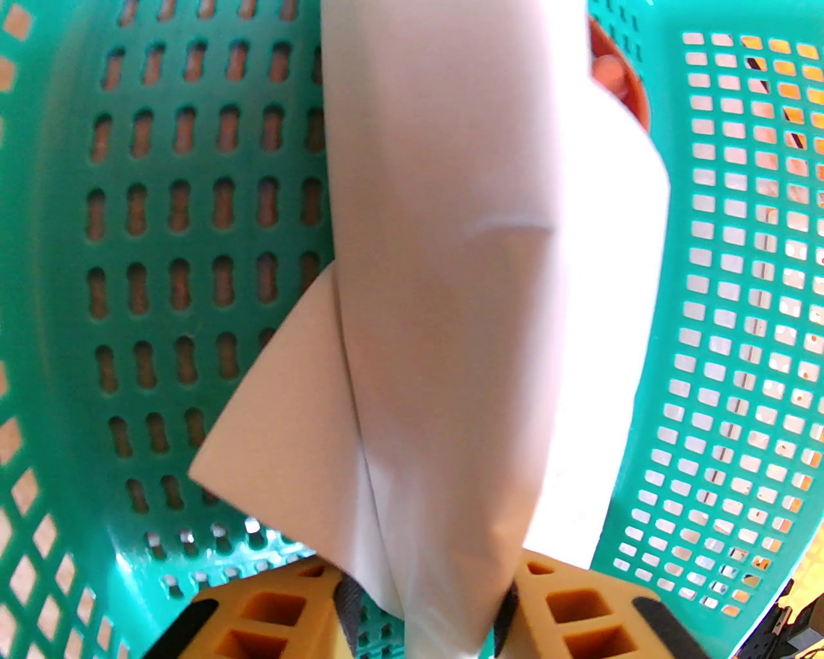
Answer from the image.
Operator: I need to center on the teal basket located at 164,218. Shift left or right?
Robot: left
Operator: The teal basket located at 164,218 — how far ahead of the fingertips along the approach axis? In centimeters, please.
Robot: 1.3
Operator: How far above or below the gripper's pointing line is the teal basket located at 164,218 in the wrist camera image? In centimeters, please.
Robot: 7.2 up
